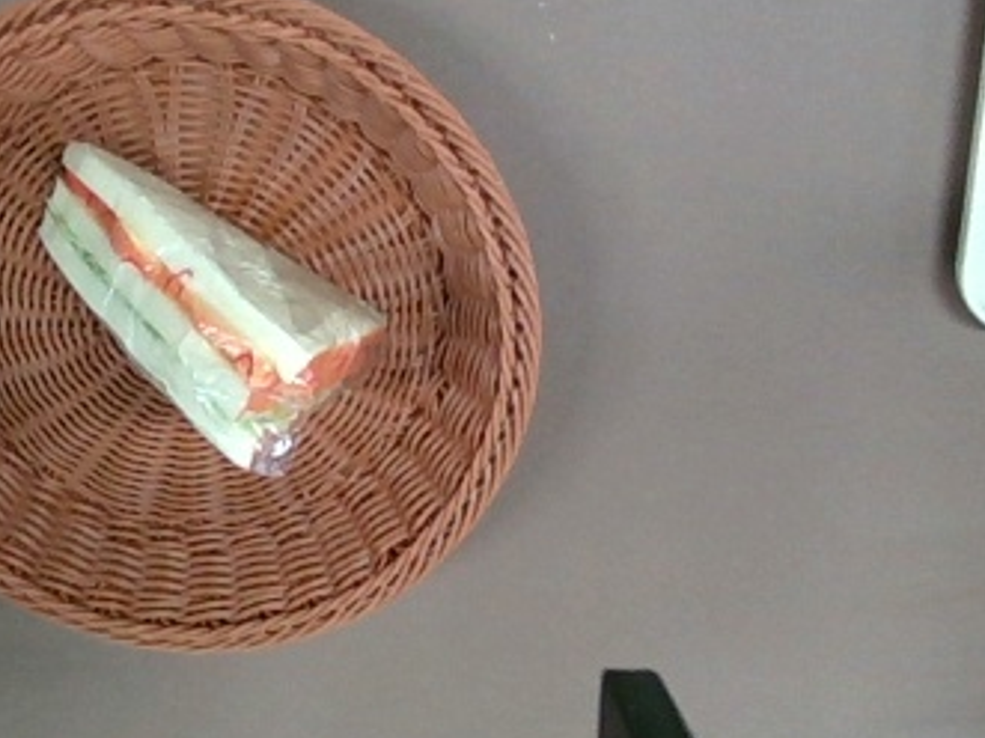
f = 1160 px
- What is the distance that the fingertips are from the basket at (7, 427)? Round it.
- about 40 cm
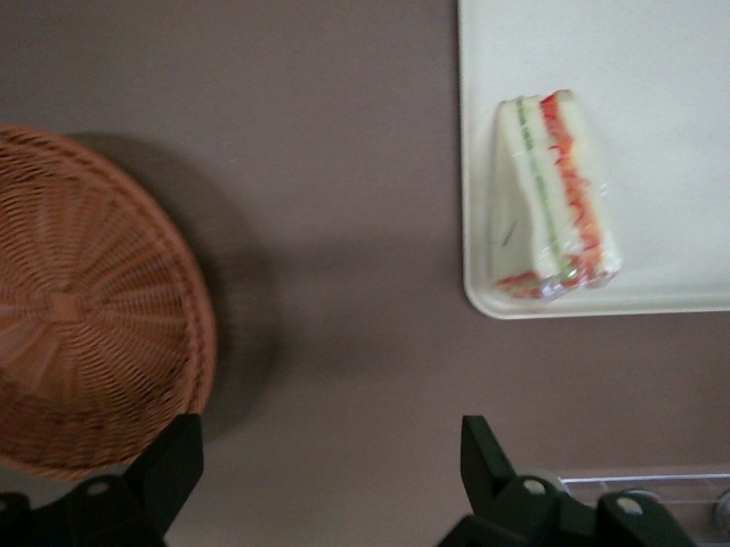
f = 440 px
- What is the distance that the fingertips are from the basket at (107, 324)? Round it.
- about 30 cm
